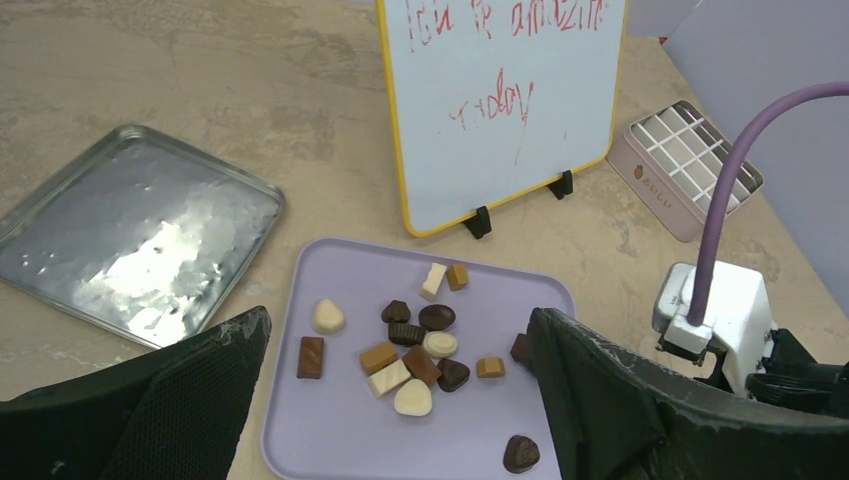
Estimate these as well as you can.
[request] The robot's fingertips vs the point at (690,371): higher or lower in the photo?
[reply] higher
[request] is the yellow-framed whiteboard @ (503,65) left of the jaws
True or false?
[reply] false
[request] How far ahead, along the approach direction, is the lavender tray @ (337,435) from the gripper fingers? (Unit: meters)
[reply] 0.043 m
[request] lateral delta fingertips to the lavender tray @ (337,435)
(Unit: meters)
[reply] 0.071 m left
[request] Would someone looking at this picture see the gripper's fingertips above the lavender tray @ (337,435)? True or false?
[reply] true
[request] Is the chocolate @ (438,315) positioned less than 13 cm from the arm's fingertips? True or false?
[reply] false
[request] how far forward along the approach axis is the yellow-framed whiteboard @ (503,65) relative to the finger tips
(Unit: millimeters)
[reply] 346 mm
